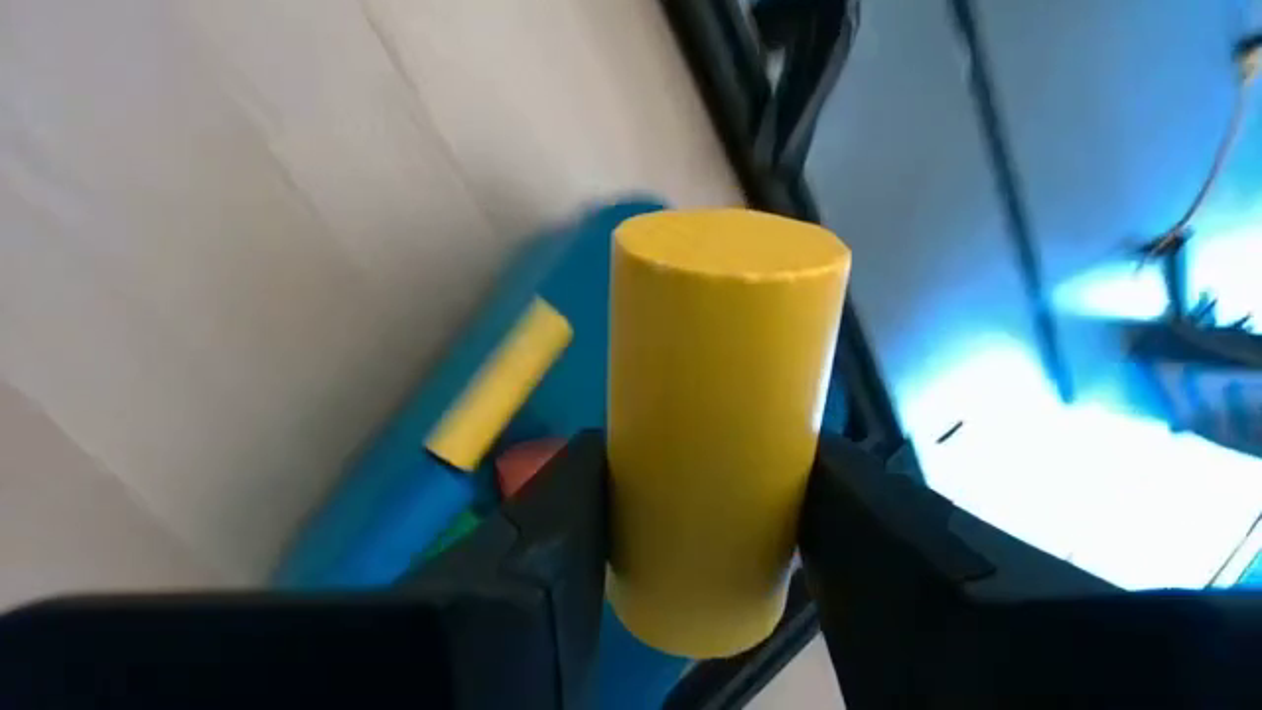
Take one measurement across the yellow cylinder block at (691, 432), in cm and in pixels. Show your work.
Actual span ≈ 2.8 cm
Edges: (607, 430), (816, 435)
Apparent span = √((816 - 607)² + (435 - 430)²) = 209 px
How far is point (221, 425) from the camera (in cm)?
20.3
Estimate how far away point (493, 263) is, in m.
0.233
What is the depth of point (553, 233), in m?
0.237
